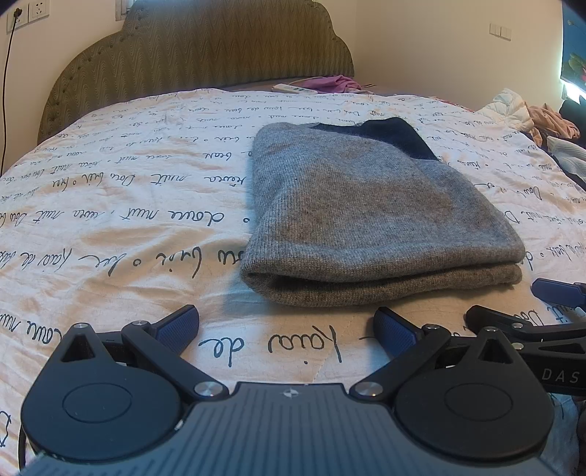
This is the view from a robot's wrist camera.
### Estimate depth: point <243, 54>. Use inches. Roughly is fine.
about 42 in

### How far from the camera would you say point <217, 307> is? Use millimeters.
about 148 mm

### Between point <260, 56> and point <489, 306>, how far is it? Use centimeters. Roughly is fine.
about 145 cm

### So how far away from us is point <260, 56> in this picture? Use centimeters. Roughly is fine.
about 115 cm

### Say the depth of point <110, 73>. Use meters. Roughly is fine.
about 0.66 m

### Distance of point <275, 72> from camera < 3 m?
yes

